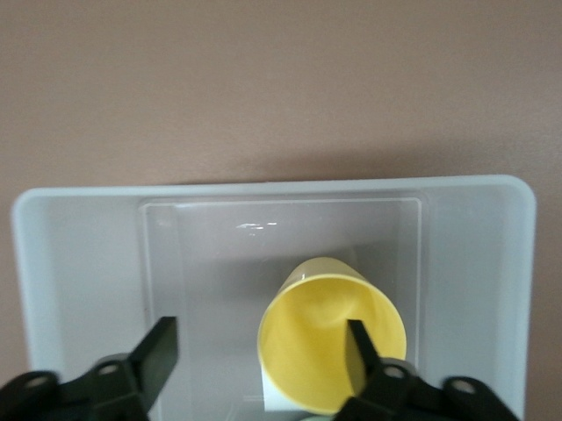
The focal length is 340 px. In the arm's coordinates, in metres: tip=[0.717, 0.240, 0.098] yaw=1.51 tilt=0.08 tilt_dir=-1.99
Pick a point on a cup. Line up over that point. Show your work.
Cup: pixel (301, 335)
Spot straight below the gripper: (267, 328)
Offset right in the picture ≈ 0.017 m
Offset up in the picture ≈ -0.026 m
Picture right, in the arm's axes = (cos(yaw), sin(yaw)) = (cos(1.51), sin(1.51)) = (0.061, 0.998)
Picture up, in the arm's axes = (-sin(yaw), cos(yaw)) = (-0.998, 0.061)
Move = offset right * picture right + offset up * picture up = 0.017 * (0.061, 0.998) + (-0.026) * (-0.998, 0.061) = (0.027, 0.015) m
Target = tip + move = (0.717, 0.240) + (0.027, 0.015) = (0.744, 0.255) m
Distance to move = sqrt(0.027^2 + 0.015^2) = 0.031 m
Lined up to begin with (within 0.02 m)? 0.031 >= 0.02, so no
